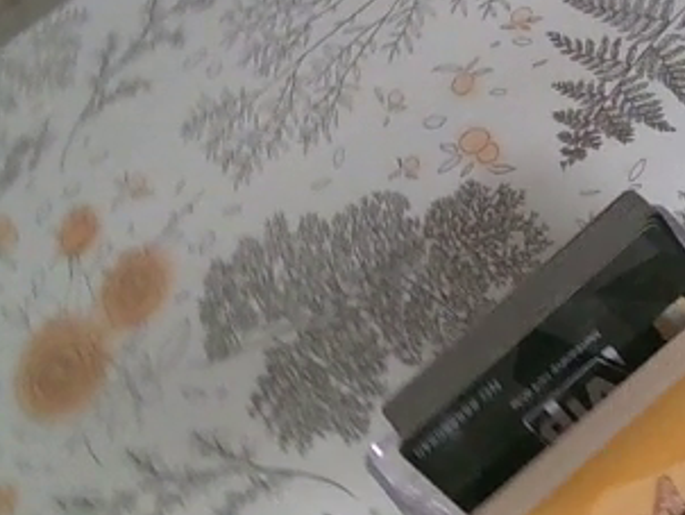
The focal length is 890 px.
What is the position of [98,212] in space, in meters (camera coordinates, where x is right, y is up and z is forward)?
(-0.095, 0.018, 0.376)

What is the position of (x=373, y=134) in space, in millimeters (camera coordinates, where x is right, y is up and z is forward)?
(12, 46, 336)

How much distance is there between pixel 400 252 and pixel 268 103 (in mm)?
88

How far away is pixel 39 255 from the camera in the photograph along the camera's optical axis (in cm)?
38.0

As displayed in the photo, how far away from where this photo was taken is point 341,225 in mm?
330

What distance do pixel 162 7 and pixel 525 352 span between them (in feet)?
0.835

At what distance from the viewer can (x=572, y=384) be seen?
22.0cm

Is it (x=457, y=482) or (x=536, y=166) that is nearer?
(x=457, y=482)

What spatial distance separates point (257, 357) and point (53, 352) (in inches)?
3.44

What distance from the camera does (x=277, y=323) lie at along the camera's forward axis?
1.074 ft

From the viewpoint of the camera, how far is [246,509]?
311 mm

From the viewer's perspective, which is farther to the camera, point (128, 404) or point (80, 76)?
point (80, 76)

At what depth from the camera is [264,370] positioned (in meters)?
0.324

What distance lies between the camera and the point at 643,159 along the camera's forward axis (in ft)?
0.954

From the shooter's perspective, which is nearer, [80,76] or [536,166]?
[536,166]

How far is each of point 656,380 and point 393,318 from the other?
4.78 inches

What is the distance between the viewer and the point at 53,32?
41.6 centimetres

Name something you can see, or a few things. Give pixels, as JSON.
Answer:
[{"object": "clear box", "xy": [654, 497]}]
